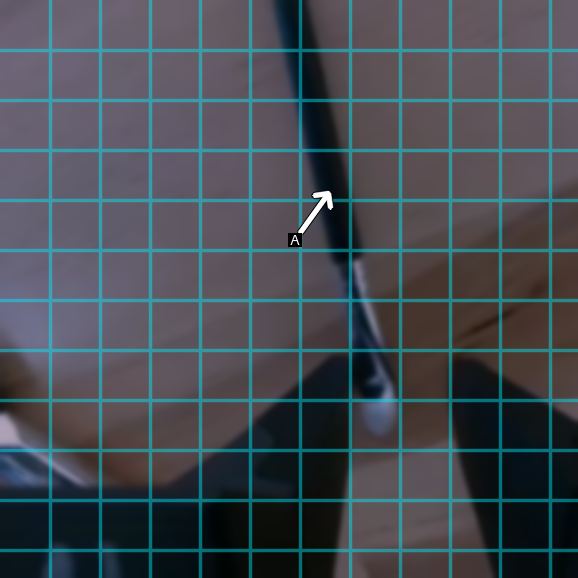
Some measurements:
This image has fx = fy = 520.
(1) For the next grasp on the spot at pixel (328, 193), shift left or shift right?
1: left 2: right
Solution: 1: left
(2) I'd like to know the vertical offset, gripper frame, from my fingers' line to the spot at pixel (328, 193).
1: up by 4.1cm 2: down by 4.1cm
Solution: 1: up by 4.1cm
